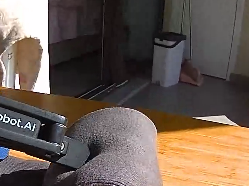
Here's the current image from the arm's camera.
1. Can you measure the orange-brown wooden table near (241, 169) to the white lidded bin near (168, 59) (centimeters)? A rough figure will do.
about 183 cm
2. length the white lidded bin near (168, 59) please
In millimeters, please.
about 415 mm
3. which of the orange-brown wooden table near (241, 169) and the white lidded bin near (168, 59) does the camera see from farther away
the white lidded bin
